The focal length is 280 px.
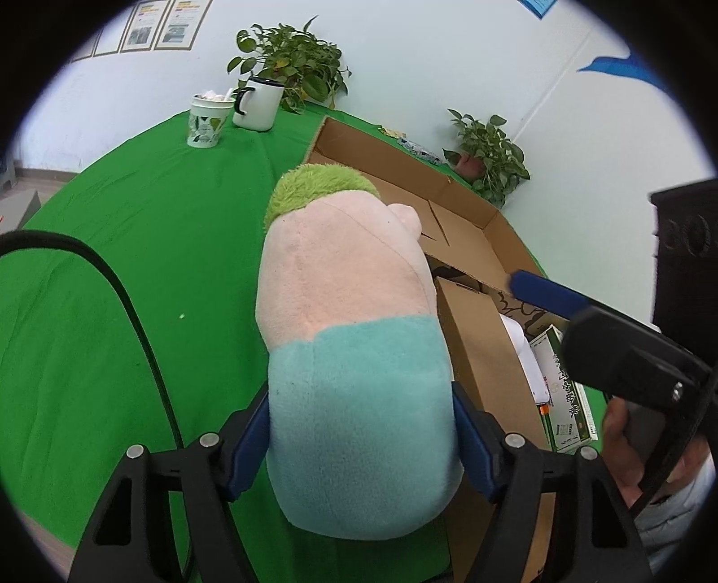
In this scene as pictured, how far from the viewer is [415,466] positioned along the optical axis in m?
0.083

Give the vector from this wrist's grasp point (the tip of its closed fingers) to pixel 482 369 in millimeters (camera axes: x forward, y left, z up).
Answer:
(60, -91, -9)

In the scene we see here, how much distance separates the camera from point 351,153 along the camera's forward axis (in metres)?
0.471

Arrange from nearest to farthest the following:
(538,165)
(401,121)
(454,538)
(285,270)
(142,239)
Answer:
(285,270) < (454,538) < (142,239) < (538,165) < (401,121)

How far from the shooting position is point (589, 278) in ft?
2.291

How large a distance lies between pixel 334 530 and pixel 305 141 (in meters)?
0.632

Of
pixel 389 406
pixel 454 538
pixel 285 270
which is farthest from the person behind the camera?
pixel 454 538

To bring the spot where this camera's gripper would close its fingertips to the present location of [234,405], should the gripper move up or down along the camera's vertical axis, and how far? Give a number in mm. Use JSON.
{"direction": "down", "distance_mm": 23}

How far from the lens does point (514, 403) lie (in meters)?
0.185

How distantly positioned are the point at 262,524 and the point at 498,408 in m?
0.170

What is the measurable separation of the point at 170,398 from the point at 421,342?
0.144m

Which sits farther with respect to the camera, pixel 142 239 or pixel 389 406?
pixel 142 239

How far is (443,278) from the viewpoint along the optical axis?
0.803ft

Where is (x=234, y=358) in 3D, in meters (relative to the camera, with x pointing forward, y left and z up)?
(0.167, 0.084, -0.032)

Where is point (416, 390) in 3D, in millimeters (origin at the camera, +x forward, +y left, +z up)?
(89, -19, -27)

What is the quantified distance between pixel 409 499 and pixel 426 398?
3.9cm

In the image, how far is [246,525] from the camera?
0.345ft

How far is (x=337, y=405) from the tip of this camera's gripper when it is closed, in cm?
4.6

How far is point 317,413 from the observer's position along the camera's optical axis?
8.6cm

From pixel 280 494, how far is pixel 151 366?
11.5 cm

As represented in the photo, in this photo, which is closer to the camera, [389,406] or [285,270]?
[389,406]

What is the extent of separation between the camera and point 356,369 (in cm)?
8.8

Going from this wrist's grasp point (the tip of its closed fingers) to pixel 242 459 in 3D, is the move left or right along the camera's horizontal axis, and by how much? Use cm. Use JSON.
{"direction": "left", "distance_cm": 3.4}

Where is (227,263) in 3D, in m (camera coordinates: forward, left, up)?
(0.213, 0.114, 0.040)

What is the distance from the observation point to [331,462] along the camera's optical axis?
0.082m

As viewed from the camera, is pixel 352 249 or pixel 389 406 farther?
pixel 352 249
